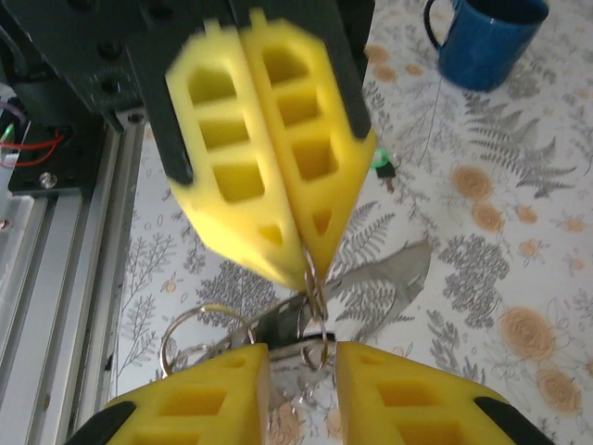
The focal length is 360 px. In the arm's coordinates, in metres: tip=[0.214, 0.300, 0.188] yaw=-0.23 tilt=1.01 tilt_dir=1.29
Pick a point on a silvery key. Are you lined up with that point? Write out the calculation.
Silvery key: at (317, 301)
Spot straight below the gripper: (282, 418)
Gap right in the picture ≈ 0.003 m
Gap up in the picture ≈ 0.012 m
Picture right, in the arm's axes = (cos(yaw), sin(yaw)) = (cos(-0.23), sin(-0.23)) = (0.974, -0.228)
Picture up, in the arm's axes = (-sin(yaw), cos(yaw)) = (0.228, 0.974)
Move = gap right × picture right + gap up × picture up = 0.003 × (0.974, -0.228) + 0.012 × (0.228, 0.974) = (0.006, 0.011) m
Goal = tip + move = (0.214, 0.300) + (0.006, 0.011) = (0.220, 0.311) m
Length of the move = √(0.006² + 0.011²) = 0.013 m
Lined up (within 0.02 m)? 0.013 < 0.02, so yes
